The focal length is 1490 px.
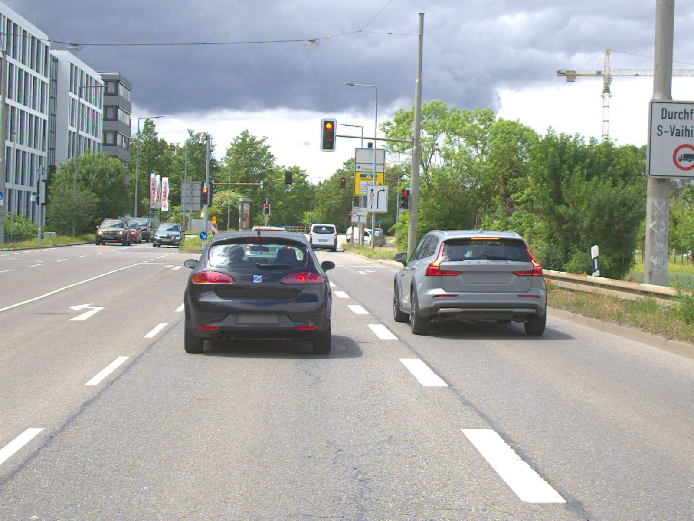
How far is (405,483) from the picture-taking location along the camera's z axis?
897cm

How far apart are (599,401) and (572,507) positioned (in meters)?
5.31

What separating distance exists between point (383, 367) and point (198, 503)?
8384 millimetres

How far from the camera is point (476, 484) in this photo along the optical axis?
9.00 m

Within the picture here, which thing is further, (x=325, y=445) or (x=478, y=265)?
(x=478, y=265)

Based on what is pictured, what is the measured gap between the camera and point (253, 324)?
16471 millimetres

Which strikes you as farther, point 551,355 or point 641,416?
point 551,355

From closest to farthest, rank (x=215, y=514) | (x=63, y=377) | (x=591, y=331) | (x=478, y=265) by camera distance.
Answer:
(x=215, y=514), (x=63, y=377), (x=478, y=265), (x=591, y=331)

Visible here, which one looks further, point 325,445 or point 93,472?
point 325,445

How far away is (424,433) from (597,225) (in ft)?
59.1

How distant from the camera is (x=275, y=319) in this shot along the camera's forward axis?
54.1 ft

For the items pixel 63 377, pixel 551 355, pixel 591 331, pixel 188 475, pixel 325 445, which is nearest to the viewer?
pixel 188 475

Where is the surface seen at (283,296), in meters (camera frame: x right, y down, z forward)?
(-0.71, 0.40, 16.51)

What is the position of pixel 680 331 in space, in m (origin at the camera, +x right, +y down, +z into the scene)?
(4.25, 0.90, 19.02)

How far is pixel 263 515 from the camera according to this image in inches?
313

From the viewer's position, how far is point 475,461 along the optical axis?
9.81 meters

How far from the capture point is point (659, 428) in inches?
450

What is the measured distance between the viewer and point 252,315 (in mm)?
16354

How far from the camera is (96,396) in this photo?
13.3m

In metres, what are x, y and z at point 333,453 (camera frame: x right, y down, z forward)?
(-0.09, 1.30, 10.09)

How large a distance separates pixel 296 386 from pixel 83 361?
3395mm

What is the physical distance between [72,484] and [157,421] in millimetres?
2729

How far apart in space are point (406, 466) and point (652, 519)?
2.15 meters
